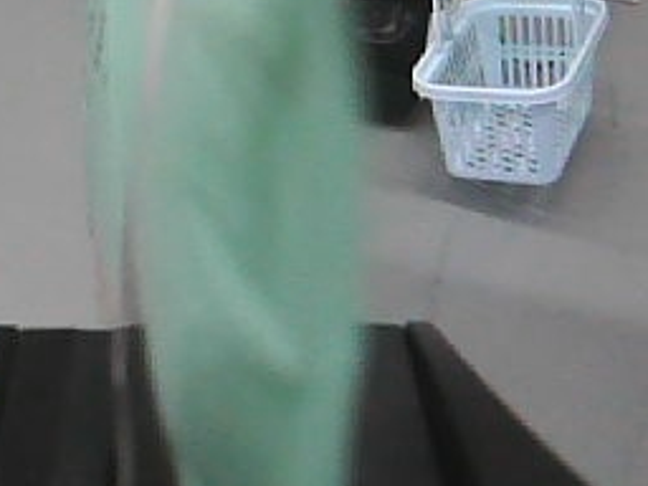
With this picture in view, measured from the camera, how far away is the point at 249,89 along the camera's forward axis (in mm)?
84

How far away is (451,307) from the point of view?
1744mm

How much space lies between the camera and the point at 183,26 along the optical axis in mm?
86

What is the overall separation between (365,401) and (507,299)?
1689 millimetres

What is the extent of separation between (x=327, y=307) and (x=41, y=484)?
27 millimetres

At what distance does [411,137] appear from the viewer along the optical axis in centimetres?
204.1

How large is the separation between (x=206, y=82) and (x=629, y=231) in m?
1.897

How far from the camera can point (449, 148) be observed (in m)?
1.869

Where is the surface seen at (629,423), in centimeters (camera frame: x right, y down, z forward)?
(37.1, 21.8, 162.9)

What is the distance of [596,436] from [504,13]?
0.711 meters

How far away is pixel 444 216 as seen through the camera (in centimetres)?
189.8

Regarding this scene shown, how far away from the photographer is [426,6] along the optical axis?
1932 mm

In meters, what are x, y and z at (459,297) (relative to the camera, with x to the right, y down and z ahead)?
(0.184, 0.073, 1.766)

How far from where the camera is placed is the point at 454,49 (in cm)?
192.6

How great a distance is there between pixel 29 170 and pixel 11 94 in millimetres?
204

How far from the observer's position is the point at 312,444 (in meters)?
0.096

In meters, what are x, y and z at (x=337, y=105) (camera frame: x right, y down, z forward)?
(0.001, -0.009, 0.080)
